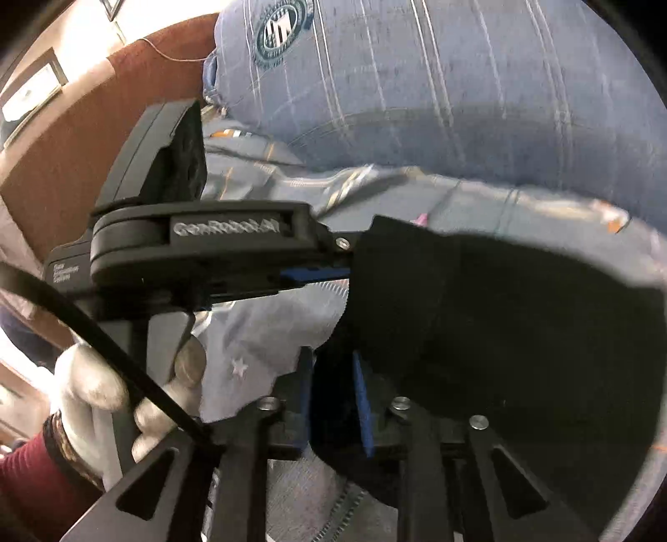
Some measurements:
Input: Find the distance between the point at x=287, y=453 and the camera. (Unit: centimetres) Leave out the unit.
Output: 6.6
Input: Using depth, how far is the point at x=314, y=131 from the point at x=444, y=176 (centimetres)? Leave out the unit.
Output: 21.3
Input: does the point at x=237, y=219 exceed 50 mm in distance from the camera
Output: yep
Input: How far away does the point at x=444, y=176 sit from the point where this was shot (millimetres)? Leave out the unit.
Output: 295
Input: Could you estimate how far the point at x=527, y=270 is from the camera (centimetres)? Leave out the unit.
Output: 9.9
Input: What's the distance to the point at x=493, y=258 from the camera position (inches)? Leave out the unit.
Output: 4.3
